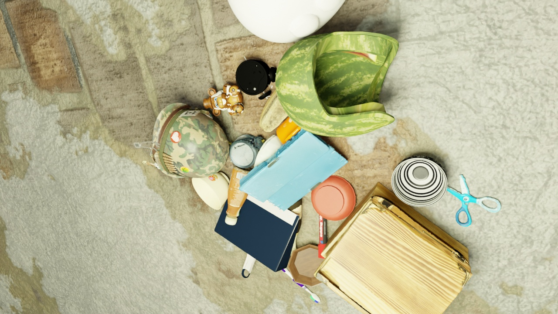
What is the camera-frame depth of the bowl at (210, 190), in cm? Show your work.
Edge pixels: (218, 172), (218, 210)
Real size across the view ≈ 11.0 cm
Apparent size = 210 - 172 = 38 px
Focal length ≈ 400 px
Depth = focal length × real size / apparent size = 400 × 11.0 / 38 = 115.8 cm
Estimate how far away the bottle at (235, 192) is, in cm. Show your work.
Edge pixels: (240, 168), (234, 225)
Real size across the view ≈ 16.1 cm
Apparent size = √((240 - 234)² + (225 - 168)²) = 57 px
Depth = focal length × real size / apparent size = 400 × 16.1 / 57 = 113.0 cm
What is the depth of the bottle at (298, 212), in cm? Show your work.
Edge pixels: (295, 202), (295, 250)
Real size across the view ≈ 13.3 cm
Apparent size = 250 - 202 = 48 px
Depth = focal length × real size / apparent size = 400 × 13.3 / 48 = 110.8 cm
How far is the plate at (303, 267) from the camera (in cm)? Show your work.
Edge pixels: (308, 244), (308, 285)
Real size across the view ≈ 11.9 cm
Apparent size = 285 - 244 = 41 px
Depth = focal length × real size / apparent size = 400 × 11.9 / 41 = 116.1 cm
